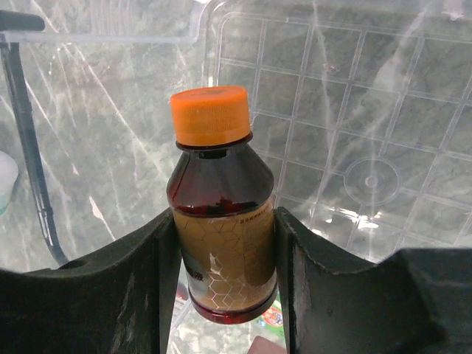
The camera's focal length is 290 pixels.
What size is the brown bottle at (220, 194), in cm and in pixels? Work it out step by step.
Physical size ≈ 10.0 cm
Edge pixels: (217, 87), (224, 323)
Size in pixels = √((224 − 217)² + (323 − 87)²) = 236 px
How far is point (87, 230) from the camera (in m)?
0.262
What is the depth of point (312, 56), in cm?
13.3
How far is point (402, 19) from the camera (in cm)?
11.4
